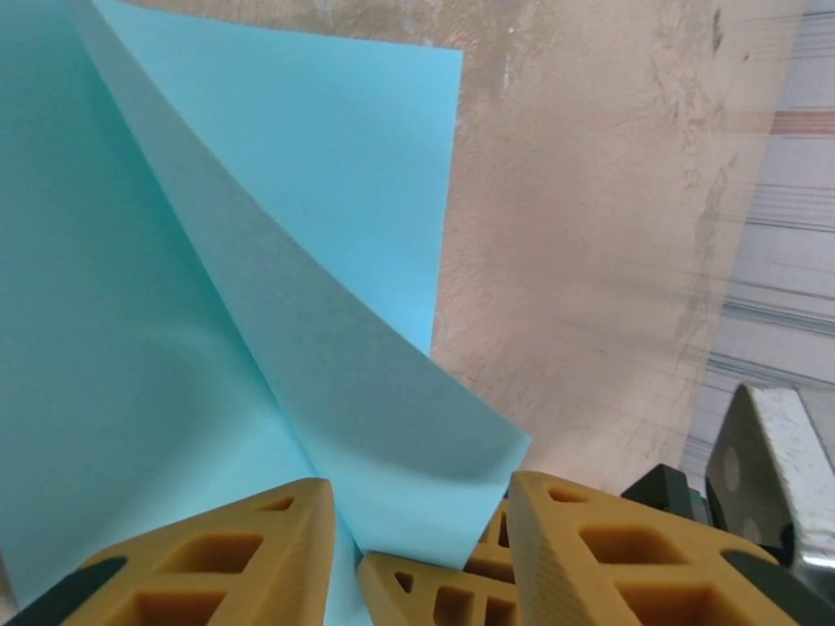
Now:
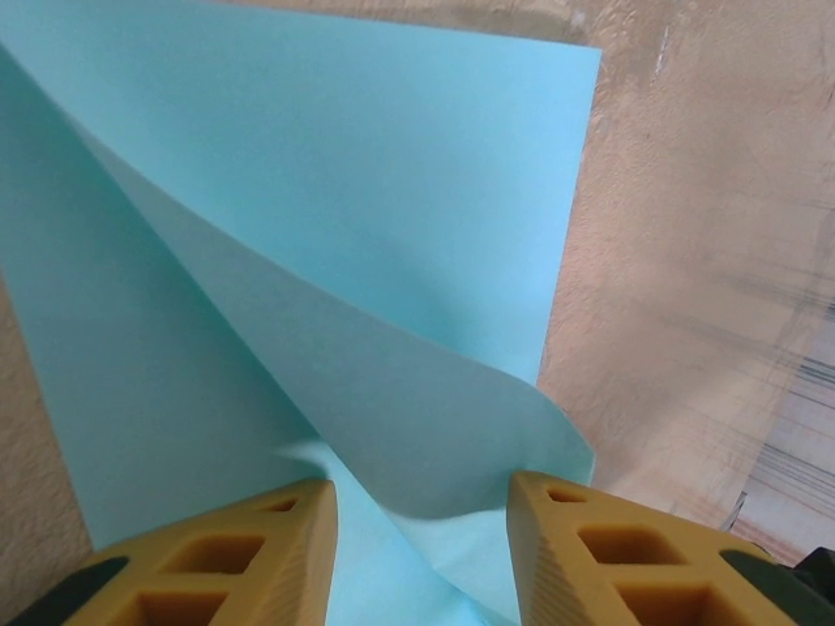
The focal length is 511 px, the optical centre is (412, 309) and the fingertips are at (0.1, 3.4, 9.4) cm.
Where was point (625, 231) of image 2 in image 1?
[501, 218]
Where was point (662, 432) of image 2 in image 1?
[575, 411]
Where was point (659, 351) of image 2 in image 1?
[556, 331]
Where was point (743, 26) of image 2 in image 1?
[577, 54]
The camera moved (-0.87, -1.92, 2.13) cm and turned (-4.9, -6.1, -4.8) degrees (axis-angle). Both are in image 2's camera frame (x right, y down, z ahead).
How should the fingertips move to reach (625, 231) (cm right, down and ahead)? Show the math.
Same point in image 1: (501, 218)
Lens distortion: small
Corrected for the turn = (501, 218) rotated by (4.9, 6.1, 4.8) degrees = (570, 180)
Parallax in x = 570 - 625 = -55 px
Pixels from centre = 570 - 412 = 158 px
Depth = (focal length * move right - pixels from centre * move ahead) / parallax = (511 * (-0.87) - 158 * 2.13) / (-55) = (-444.57 - 336.54) / (-55) = -781.11 / (-55) = 14.2 cm
Right of the camera = (x - centre x) * depth / focal length = (625 - 412) * 14.2 / 511 = 5.9 cm
Down from the camera = (y - centre y) * depth / focal length = (231 - 309) * 14.2 / 511 = -2.2 cm
Offset = (right, down, depth) - fingertips = (5.9, -2.2, 14.2) - (0.1, 3.4, 9.4) = (5.8, -5.6, 4.8) cm
Between the fingers? no
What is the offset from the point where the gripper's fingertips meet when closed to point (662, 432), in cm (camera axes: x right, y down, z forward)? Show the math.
Same point in image 1: (575, 411)
Lens distortion: small
Corrected for the turn = (575, 411) rotated by (4.9, 6.1, 4.8) degrees = (627, 385)
Parallax in y = 385 - 432 = -47 px
Pixels from centre = 385 - 309 = 76 px
Depth = (focal length * move down - pixels from centre * move ahead) / parallax = (511 * (-1.92) - 76 * 2.13) / (-47) = (-981.12 - 161.88) / (-47) = -1143 / (-47) = 24.3 cm
Right of the camera = (x - centre x) * depth / focal length = (662 - 412) * 24.3 / 511 = 11.9 cm
Down from the camera = (y - centre y) * depth / focal length = (432 - 309) * 24.3 / 511 = 5.8 cm
Offset = (right, down, depth) - fingertips = (11.9, 5.8, 24.3) - (0.1, 3.4, 9.4) = (11.8, 2.4, 14.9) cm
Between the fingers? no
